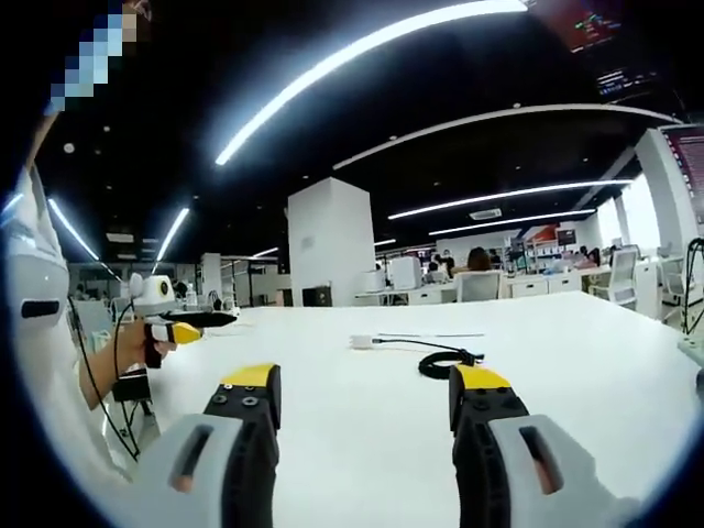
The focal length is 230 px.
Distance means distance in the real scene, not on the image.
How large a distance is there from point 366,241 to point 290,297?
1637 mm

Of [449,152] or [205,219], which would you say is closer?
[449,152]

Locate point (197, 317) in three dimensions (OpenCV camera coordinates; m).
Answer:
(-0.303, 0.090, 0.337)

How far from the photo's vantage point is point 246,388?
7.9cm

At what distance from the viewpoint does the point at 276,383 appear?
0.305 ft

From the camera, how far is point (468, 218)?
5.04 m

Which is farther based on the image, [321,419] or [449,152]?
[449,152]

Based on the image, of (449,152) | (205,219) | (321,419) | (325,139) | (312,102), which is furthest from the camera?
(205,219)

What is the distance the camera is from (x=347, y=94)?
1924 millimetres

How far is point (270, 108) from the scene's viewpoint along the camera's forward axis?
5.760 ft

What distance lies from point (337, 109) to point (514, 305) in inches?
99.25

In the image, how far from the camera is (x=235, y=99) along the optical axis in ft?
5.40

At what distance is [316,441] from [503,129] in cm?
365.8

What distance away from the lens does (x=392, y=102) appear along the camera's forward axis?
82.40 inches

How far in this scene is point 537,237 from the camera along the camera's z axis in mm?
4620

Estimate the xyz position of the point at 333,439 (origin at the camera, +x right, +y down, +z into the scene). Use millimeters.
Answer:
(-30, 170, 183)

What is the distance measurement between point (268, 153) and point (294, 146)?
1.244 ft

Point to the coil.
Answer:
(446,363)
